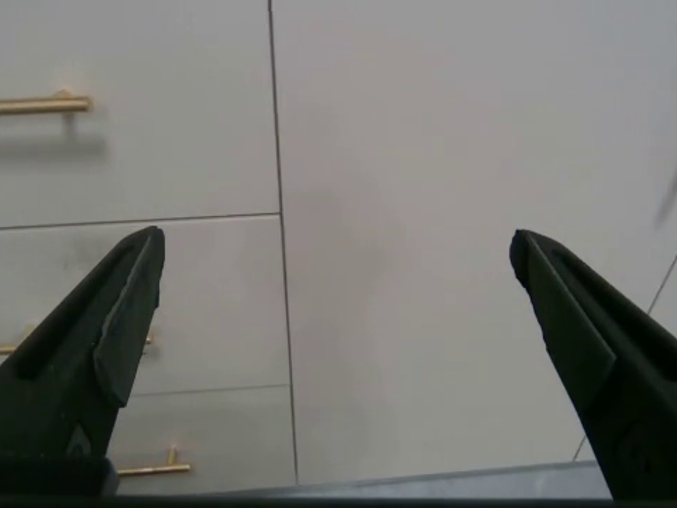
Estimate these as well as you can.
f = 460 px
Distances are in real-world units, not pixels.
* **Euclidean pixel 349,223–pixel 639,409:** 36.5 centimetres
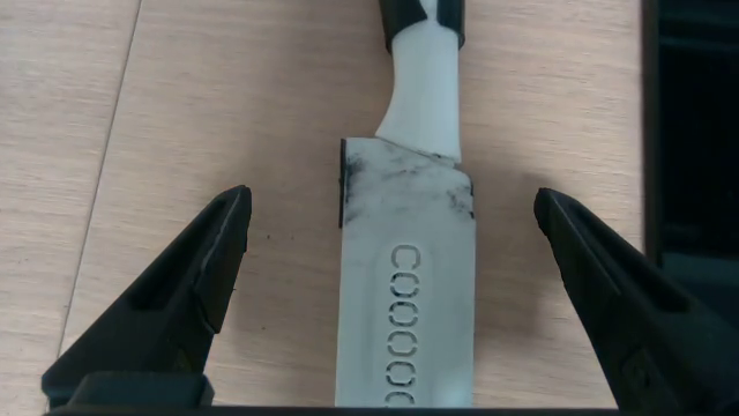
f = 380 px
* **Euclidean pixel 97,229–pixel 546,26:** 17.9 centimetres
